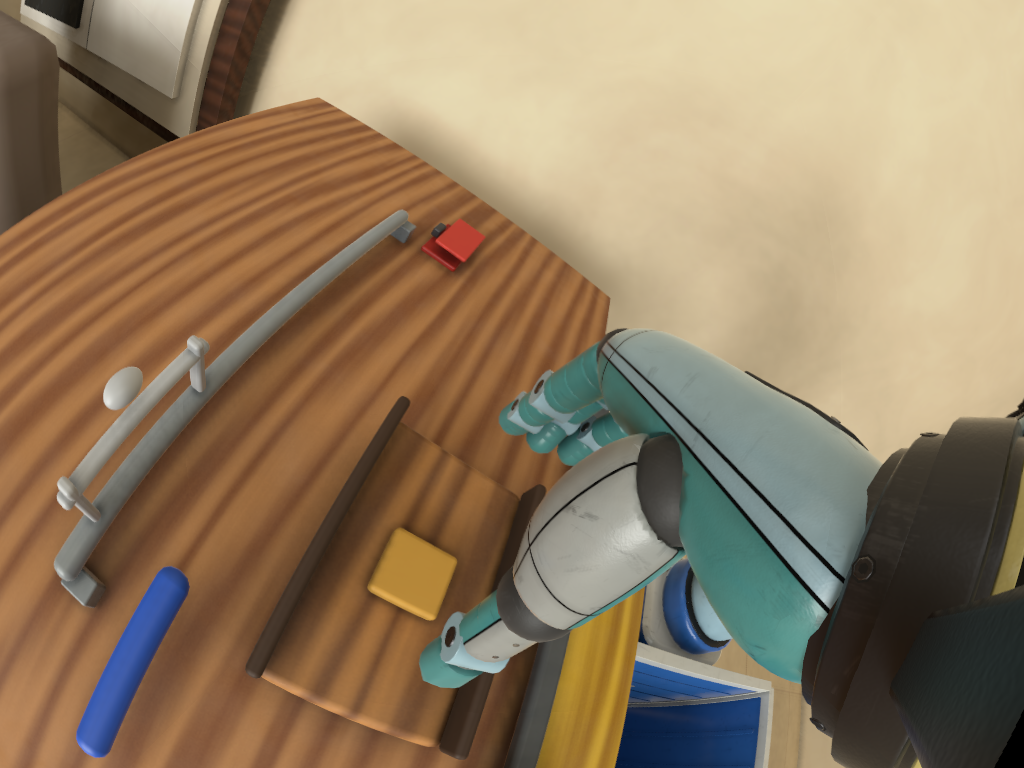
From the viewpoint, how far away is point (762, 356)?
1.065m

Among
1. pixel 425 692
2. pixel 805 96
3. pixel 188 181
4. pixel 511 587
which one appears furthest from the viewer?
pixel 805 96

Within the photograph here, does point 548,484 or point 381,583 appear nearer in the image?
point 381,583

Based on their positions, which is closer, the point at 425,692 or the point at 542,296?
the point at 425,692

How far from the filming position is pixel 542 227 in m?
1.013

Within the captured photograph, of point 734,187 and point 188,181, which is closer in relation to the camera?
point 188,181

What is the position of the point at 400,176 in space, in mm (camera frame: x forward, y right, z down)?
(601, -179, -333)

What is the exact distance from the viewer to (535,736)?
9.36 inches

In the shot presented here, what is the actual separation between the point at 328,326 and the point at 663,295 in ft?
2.946

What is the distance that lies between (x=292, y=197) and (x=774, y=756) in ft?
9.529

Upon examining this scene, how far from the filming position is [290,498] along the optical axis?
0.279 m

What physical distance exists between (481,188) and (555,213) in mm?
198

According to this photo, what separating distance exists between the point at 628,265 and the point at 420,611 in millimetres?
968

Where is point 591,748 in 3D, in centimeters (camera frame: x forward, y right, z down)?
(26.2, 6.9, 31.6)

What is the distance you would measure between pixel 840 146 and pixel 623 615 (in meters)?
1.043

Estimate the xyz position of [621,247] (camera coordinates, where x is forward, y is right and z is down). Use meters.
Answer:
(0.991, 0.275, -0.343)

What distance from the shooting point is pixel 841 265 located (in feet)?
2.685

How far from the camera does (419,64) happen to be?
787 millimetres

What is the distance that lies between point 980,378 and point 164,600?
6.359 feet

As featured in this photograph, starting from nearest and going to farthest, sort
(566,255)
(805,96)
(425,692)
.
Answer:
(425,692) < (805,96) < (566,255)

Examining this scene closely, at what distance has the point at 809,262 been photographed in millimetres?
849

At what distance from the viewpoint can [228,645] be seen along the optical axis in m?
0.194

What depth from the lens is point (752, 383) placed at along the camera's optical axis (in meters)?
0.083
